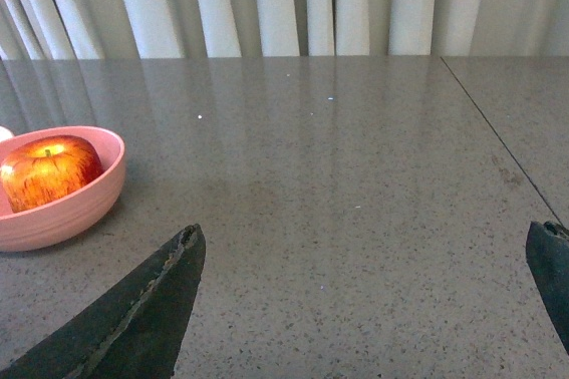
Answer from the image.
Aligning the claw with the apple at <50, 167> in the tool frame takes 215 millimetres left and 98 millimetres down.
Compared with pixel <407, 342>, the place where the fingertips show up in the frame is higher.
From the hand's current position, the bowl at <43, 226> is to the left.
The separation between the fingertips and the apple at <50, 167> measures 294 millimetres.
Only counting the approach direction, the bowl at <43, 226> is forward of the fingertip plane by 134 millimetres.
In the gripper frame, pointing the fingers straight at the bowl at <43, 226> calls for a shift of 203 millimetres left and 119 millimetres down.
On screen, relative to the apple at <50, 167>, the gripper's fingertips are lower.
